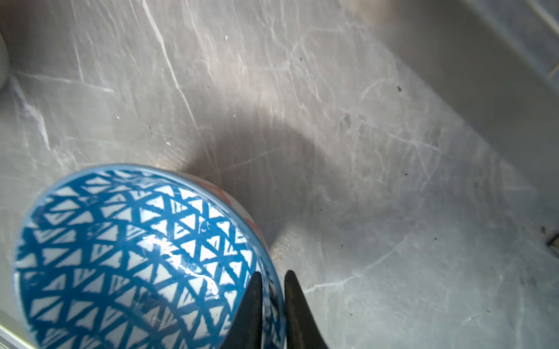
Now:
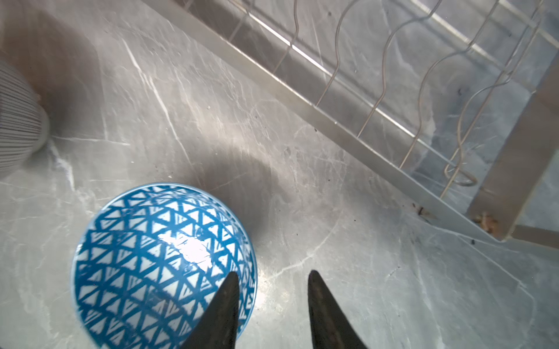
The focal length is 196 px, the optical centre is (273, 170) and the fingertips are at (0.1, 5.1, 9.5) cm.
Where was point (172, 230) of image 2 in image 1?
[168, 220]
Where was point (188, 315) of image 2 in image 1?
[188, 332]
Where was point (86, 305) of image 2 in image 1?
[44, 317]
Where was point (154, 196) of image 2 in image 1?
[124, 181]
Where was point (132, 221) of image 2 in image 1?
[106, 209]
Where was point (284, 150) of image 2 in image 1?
[340, 119]
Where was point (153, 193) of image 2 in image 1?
[119, 178]
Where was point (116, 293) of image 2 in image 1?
[92, 301]
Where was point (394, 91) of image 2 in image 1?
out of view
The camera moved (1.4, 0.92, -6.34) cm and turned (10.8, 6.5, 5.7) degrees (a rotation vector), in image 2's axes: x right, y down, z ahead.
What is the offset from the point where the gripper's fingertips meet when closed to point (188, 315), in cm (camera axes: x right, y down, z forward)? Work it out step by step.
Same point in image 1: (188, 332)
Lens distortion: small
With the camera's turn undone = (188, 332) rotated by (-10.8, -6.5, -5.7) degrees = (161, 433)
Disparity in y = 433 − 315 = 118 px
Pixels from centre = 433 − 170 = 263 px
Depth = (focal length × move down − pixels from centre × move ahead) / disparity = (196 × 0.92 − 263 × (-6.34)) / 118 = (180.32 − (-1667.42)) / 118 = 1847.74 / 118 = 15.7 cm
Right of the camera ≈ -6.8 cm
Down from the camera ≈ 10.9 cm
From the fingertips = (right, down, depth) − fingertips = (-6.8, 10.9, 15.7) − (0.1, 5.1, 9.5) = (-6.9, 5.8, 6.2) cm
Between the fingers? no
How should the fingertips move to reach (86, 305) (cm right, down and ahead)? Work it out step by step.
Same point in image 1: (44, 317)
Lens distortion: small
With the camera's turn undone = (44, 317) rotated by (-10.8, -6.5, -5.7) degrees = (-57, 459)
Disparity in y = 459 − 305 = 154 px
Pixels from centre = 459 − 170 = 289 px
Depth = (focal length × move down − pixels from centre × move ahead) / disparity = (196 × 0.92 − 289 × (-6.34)) / 154 = (180.32 − (-1832.26)) / 154 = 2012.58 / 154 = 13.1 cm
Right of the camera ≈ -12.5 cm
Down from the camera ≈ 8.4 cm
From the fingertips = (right, down, depth) − fingertips = (-12.5, 8.4, 13.1) − (0.1, 5.1, 9.5) = (-12.6, 3.3, 3.6) cm
Between the fingers? no
